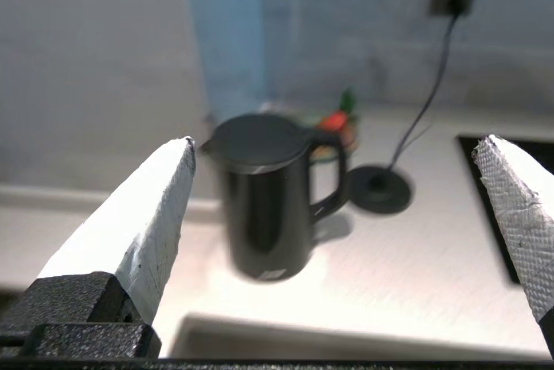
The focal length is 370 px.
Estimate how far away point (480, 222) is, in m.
0.677
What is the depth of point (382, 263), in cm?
60.5
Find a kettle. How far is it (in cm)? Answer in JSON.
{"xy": [268, 198], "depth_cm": 47.5}
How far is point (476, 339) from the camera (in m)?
0.506
